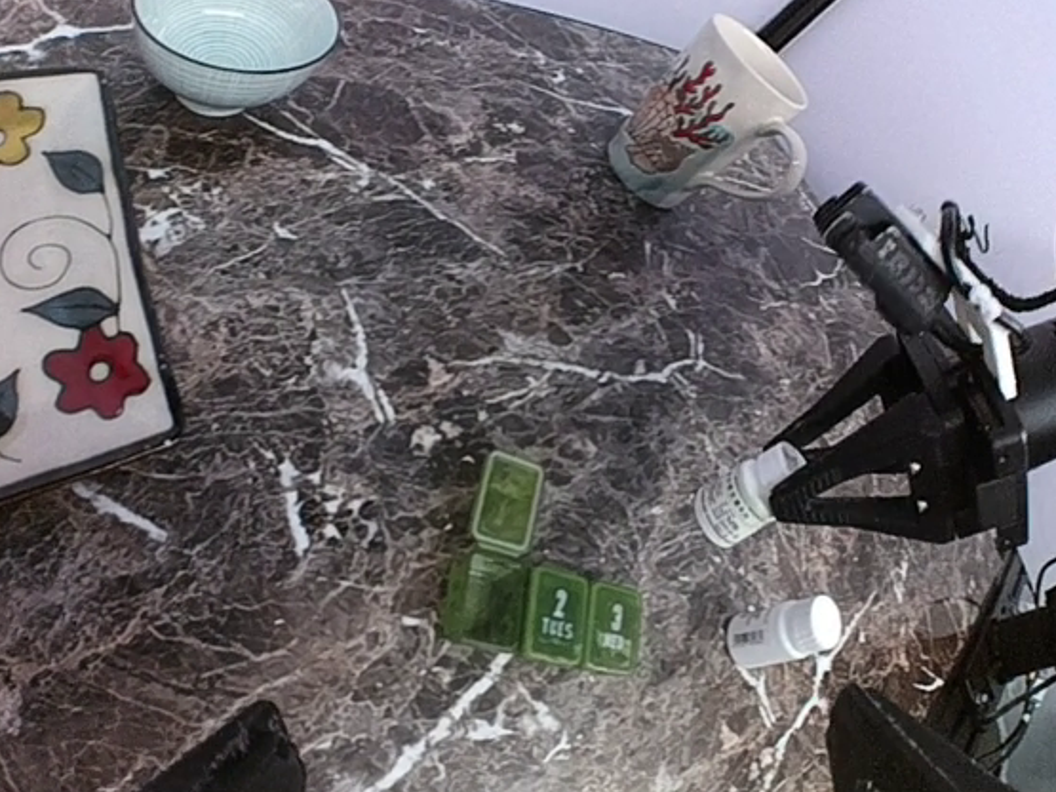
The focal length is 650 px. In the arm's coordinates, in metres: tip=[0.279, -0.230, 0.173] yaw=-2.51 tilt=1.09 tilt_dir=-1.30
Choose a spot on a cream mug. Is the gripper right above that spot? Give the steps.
Cream mug: pixel (703, 115)
Going straight down, the gripper lands at: (317, 739)
Error right in the image: about 0.161 m
Error up in the image: about 0.376 m
Image right, in the arm's axes = (cos(yaw), sin(yaw)) = (cos(-2.51), sin(-2.51)) = (-0.807, -0.590)
Image up, in the arm's axes = (-sin(yaw), cos(yaw)) = (0.590, -0.807)
Move = error right * image right + error up * image up = 0.161 * (-0.807, -0.590) + 0.376 * (0.590, -0.807) = (0.092, -0.398) m
Goal = tip + move = (0.279, -0.230) + (0.092, -0.398) = (0.371, -0.628) m
Distance to move = sqrt(0.092^2 + (-0.398)^2) = 0.408 m
Lined up (within 0.02 m)? 0.408 >= 0.02, so no
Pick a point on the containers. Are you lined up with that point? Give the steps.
Containers: pixel (748, 497)
Going straight down, the gripper lands at: (317, 739)
Error right in the image: about 0.148 m
Error up in the image: about 0.102 m
Image right, in the arm's axes = (cos(yaw), sin(yaw)) = (cos(-2.51), sin(-2.51)) = (-0.807, -0.590)
Image up, in the arm's axes = (-sin(yaw), cos(yaw)) = (0.590, -0.807)
Move = error right * image right + error up * image up = 0.148 * (-0.807, -0.590) + 0.102 * (0.590, -0.807) = (-0.059, -0.170) m
Goal = tip + move = (0.279, -0.230) + (-0.059, -0.170) = (0.220, -0.400) m
Distance to move = sqrt((-0.059)^2 + (-0.170)^2) = 0.180 m
Lined up (within 0.02 m)? 0.180 >= 0.02, so no
